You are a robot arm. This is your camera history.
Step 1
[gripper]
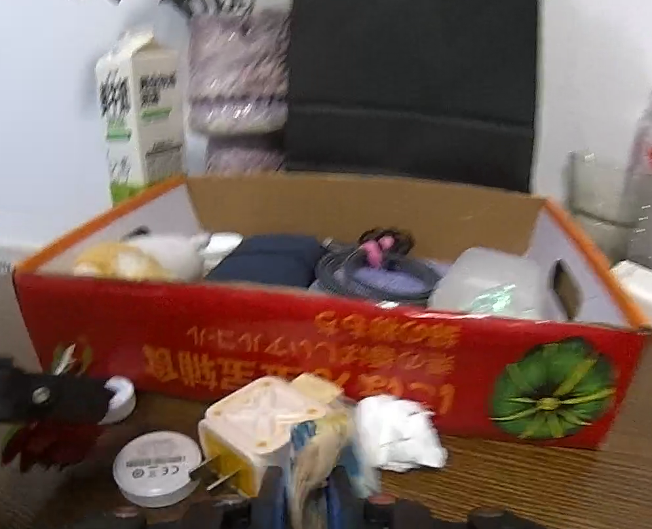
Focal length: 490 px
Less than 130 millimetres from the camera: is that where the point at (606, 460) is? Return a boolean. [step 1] false
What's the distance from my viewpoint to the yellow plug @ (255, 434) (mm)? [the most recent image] 177
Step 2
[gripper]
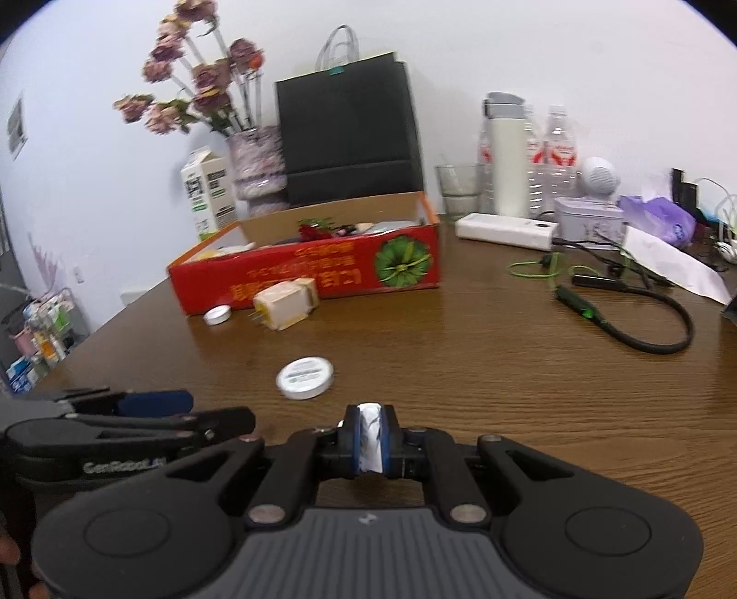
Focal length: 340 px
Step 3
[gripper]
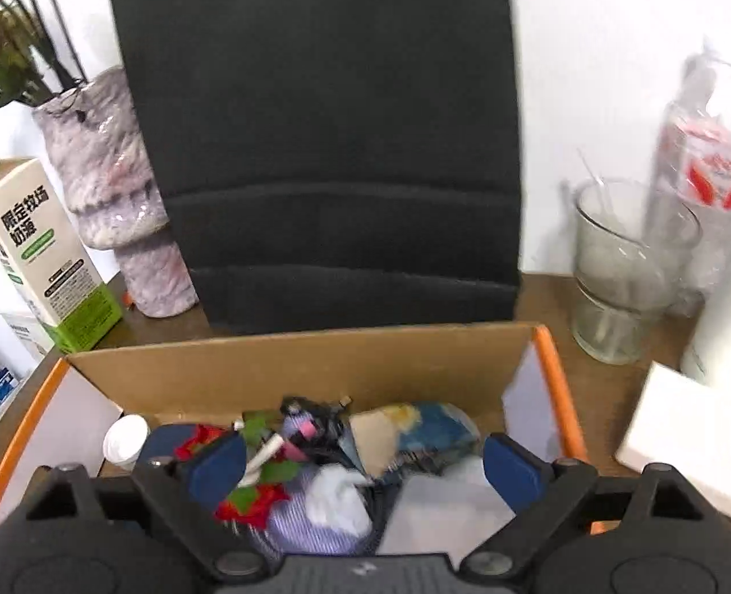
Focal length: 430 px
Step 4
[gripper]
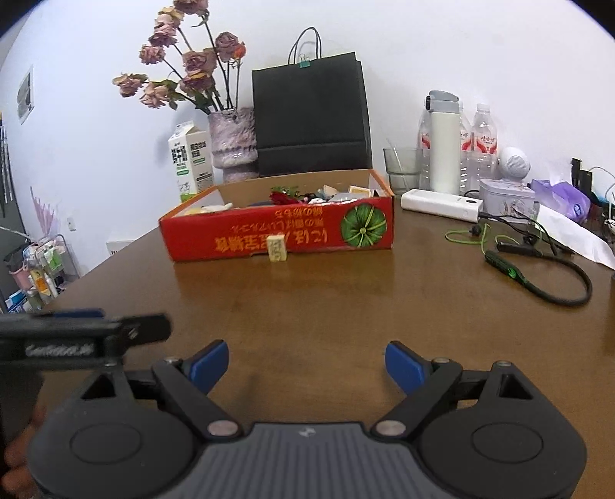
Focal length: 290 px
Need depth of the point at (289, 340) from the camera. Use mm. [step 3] 231
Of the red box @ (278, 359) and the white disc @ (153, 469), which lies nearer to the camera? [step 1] white disc
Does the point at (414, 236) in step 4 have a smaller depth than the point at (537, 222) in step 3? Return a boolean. false
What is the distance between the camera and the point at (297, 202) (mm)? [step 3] 265
